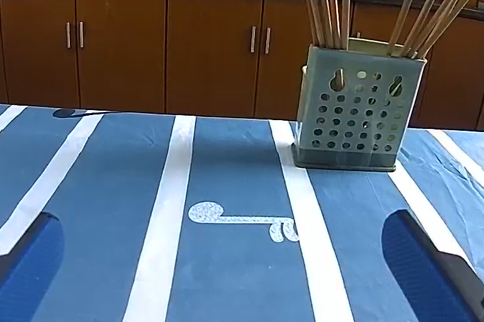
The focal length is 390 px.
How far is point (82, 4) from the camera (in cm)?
144.9
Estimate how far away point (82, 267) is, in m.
0.268
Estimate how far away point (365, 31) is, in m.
1.523
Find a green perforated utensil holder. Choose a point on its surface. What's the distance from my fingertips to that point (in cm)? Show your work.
Where the fingertips would meet: pixel (224, 210), depth ≈ 13.1 cm
Green perforated utensil holder: pixel (357, 98), depth ≈ 40.6 cm
Forward = object depth - fingertip depth = 40.6 - 13.1 = 27.5 cm
Right of the fingertips ≈ 14.5 cm
Down from the fingertips ≈ -4.7 cm
Total distance = √(forward² + right² + down²) = √(27.5² + 14.5² + (-4.7)²) = 31.4 cm
